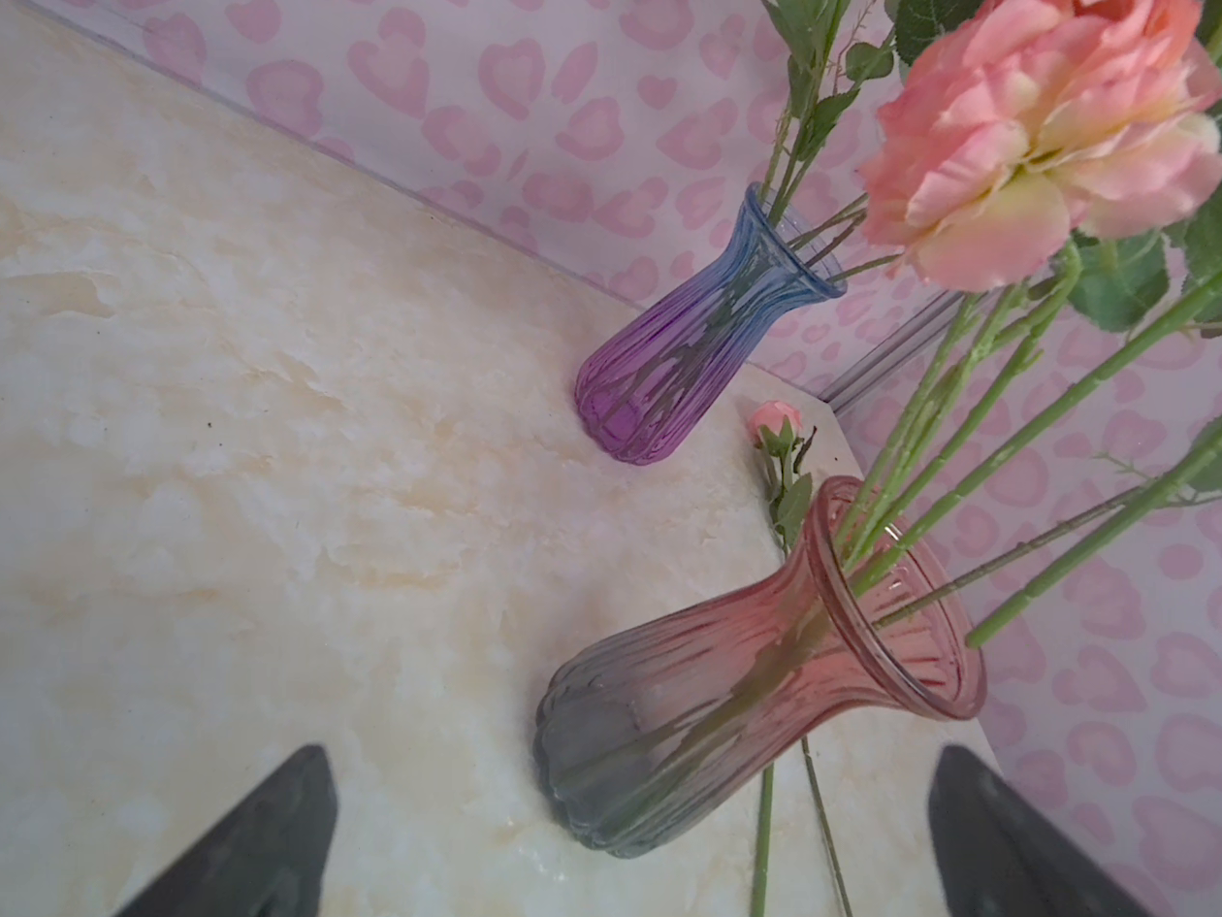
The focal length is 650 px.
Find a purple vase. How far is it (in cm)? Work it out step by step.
Location: (676, 344)
Opposite edges: (588, 433), (789, 246)
Apparent span = sqrt((789 - 588)^2 + (433 - 246)^2) = 275 px
Actual span ≈ 21.4 cm
Distance = focal length * actual span / apparent span = 650 * 21.4 / 275 = 50.6 cm
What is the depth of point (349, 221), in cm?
51.0
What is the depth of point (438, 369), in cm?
48.1
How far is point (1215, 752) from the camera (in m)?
0.613
